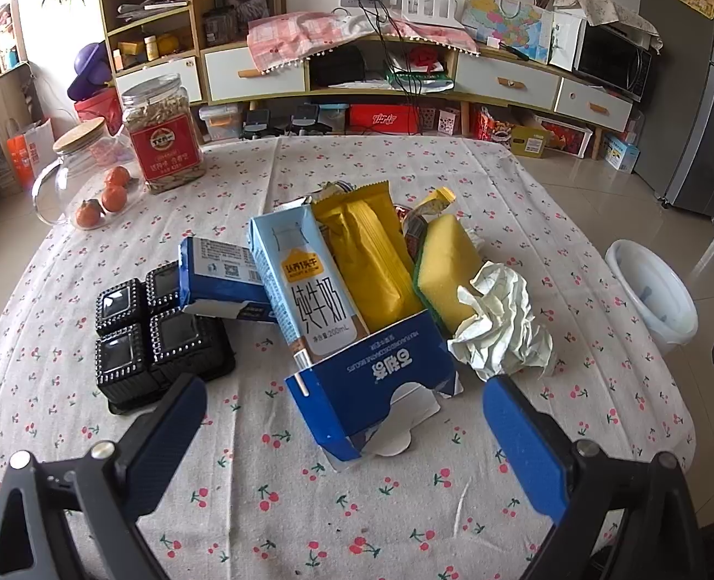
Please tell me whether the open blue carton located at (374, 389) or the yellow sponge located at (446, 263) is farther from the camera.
the yellow sponge
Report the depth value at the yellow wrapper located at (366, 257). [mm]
253 millimetres
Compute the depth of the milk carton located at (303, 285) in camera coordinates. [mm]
222 millimetres
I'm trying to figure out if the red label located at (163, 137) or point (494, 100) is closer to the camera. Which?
the red label located at (163, 137)
